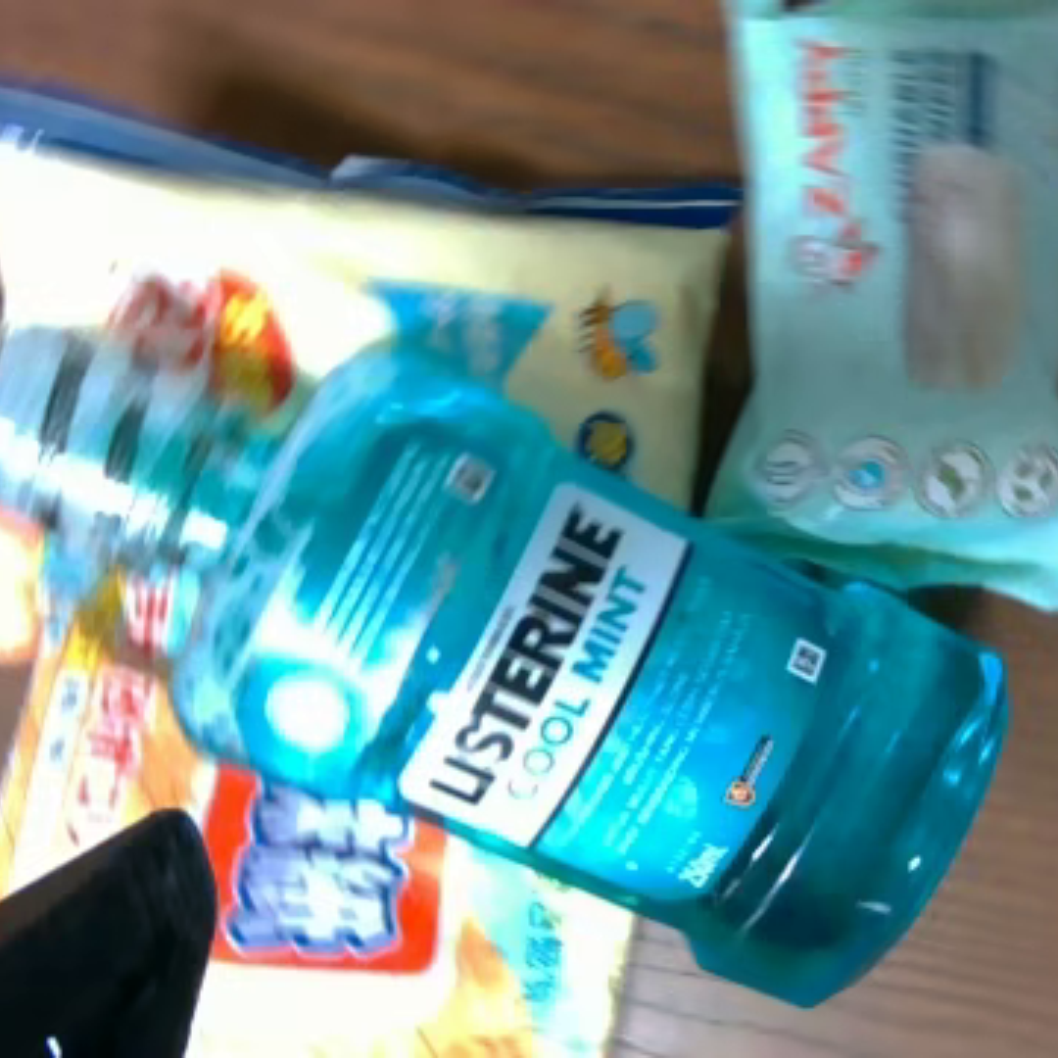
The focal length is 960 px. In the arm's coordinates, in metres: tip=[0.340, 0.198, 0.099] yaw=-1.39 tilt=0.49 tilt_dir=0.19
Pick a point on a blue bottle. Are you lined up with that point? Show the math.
Blue bottle: pixel (492, 648)
Spot straight below the gripper: (668, 772)
Offset right in the picture ≈ -0.026 m
Offset up in the picture ≈ 0.019 m
Picture right, in the arm's axes = (cos(yaw), sin(yaw)) = (cos(-1.39), sin(-1.39)) = (0.180, -0.984)
Picture up, in the arm's axes = (-sin(yaw), cos(yaw)) = (0.984, 0.180)
Move = offset right × picture right + offset up × picture up = -0.026 × (0.180, -0.984) + 0.019 × (0.984, 0.180) = (0.014, 0.029) m
Target = tip + move = (0.340, 0.198) + (0.014, 0.029) = (0.354, 0.227) m
Distance to move = √(0.014² + 0.029²) = 0.032 m
Lined up (within 0.02 m)? 0.032 ≥ 0.02, so no
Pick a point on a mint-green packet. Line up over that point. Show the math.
Mint-green packet: pixel (924, 104)
Spot straight below the gripper: (668, 772)
Offset right in the picture ≈ 0.044 m
Offset up in the picture ≈ 0.111 m
Picture right, in the arm's axes = (cos(yaw), sin(yaw)) = (cos(-1.39), sin(-1.39)) = (0.180, -0.984)
Picture up, in the arm's axes = (-sin(yaw), cos(yaw)) = (0.984, 0.180)
Move = offset right × picture right + offset up × picture up = 0.044 × (0.180, -0.984) + 0.111 × (0.984, 0.180) = (0.117, -0.023) m
Target = tip + move = (0.340, 0.198) + (0.117, -0.023) = (0.457, 0.175) m
Distance to move = √(0.117² + (-0.023)²) = 0.119 m
Lined up before moving (within 0.02 m)? 0.119 ≥ 0.02, so no
